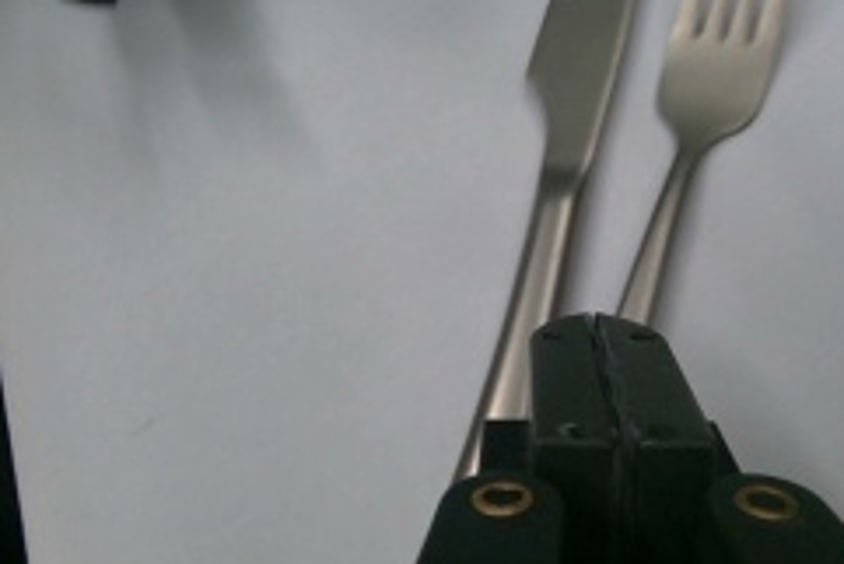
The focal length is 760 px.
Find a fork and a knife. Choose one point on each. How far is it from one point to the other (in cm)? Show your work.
Fork: pixel (730, 22), depth ≈ 17.4 cm
Knife: pixel (590, 12), depth ≈ 17.9 cm
Gap across the image ≈ 3.2 cm
Depth gap = 17.9 − 17.4 = 0.5 cm
Total distance = √(gap across the image² + depth gap²) = √(3.2² + 0.5²) = 3.2 cm
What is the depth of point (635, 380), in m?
0.083
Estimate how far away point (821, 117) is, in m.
0.161
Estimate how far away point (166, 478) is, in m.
0.158
